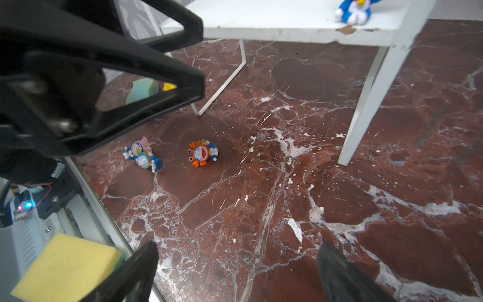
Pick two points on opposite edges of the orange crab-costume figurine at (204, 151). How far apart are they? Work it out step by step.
True size ~ 4.5 cm
Edges: (191, 156), (217, 147)
Size in the image = sqrt((217 - 191)**2 + (156 - 147)**2) = 28 px
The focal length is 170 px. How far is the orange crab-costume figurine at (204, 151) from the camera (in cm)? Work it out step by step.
Depth = focal length * true size / size in the image = 170 * 4.5 / 28 = 27.3 cm
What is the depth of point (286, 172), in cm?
25.6
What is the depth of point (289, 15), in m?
0.169
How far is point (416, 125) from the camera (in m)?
0.253
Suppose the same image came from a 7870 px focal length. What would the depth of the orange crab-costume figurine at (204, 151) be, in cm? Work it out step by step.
Depth = focal length * true size / size in the image = 7870 * 4.5 / 28 = 1264.8 cm
